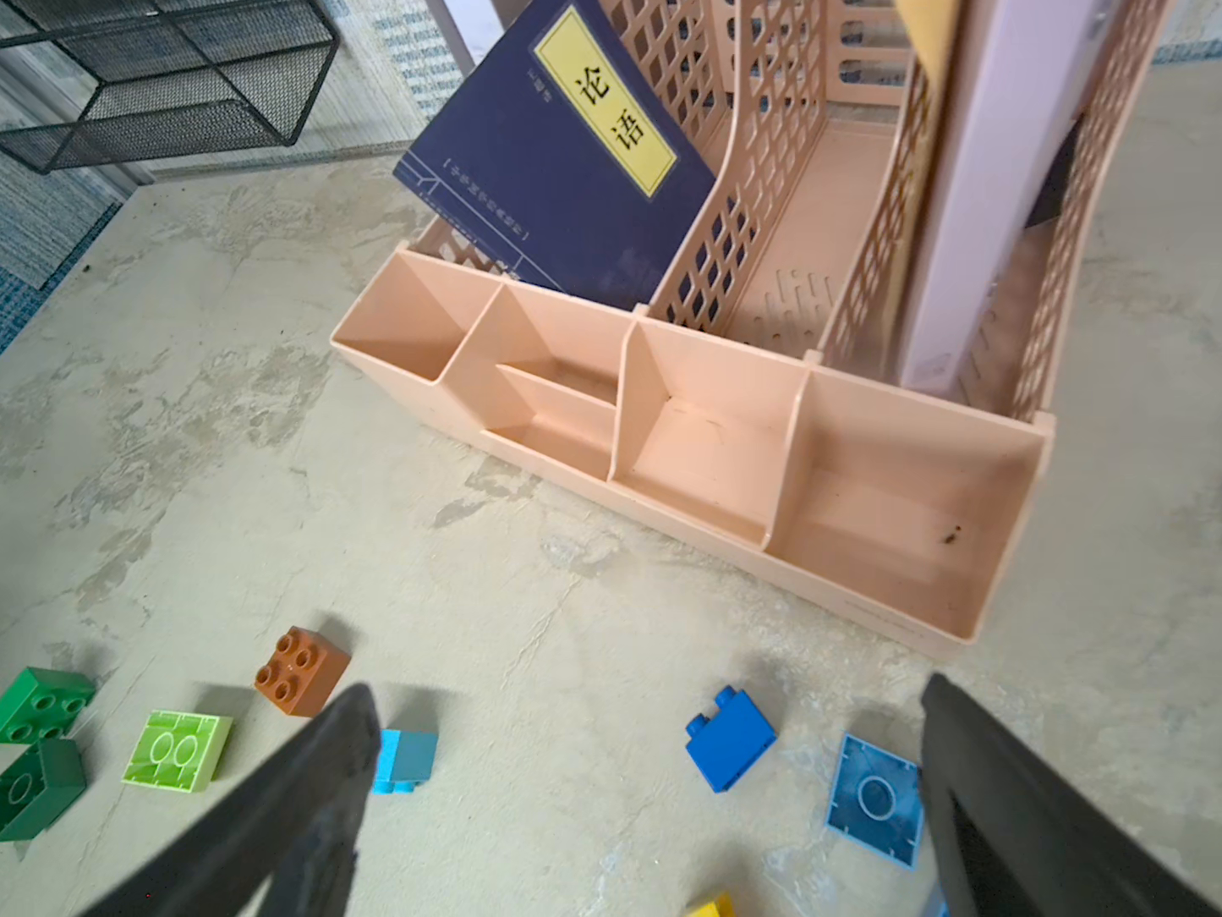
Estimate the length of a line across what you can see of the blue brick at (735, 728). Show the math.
Actual size ~ 3.2 cm
Opposite edges: (697, 767), (757, 707)
Size in pixels = sqrt((757 - 697)**2 + (767 - 707)**2) = 85 px
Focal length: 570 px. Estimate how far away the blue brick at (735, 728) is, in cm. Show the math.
Depth = focal length * actual size / size in pixels = 570 * 3.2 / 85 = 21.5 cm
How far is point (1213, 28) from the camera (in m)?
0.38
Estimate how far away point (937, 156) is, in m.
0.15
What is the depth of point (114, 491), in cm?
43.0
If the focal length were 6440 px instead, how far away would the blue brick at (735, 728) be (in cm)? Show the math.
Depth = focal length * actual size / size in pixels = 6440 * 3.2 / 85 = 242.4 cm
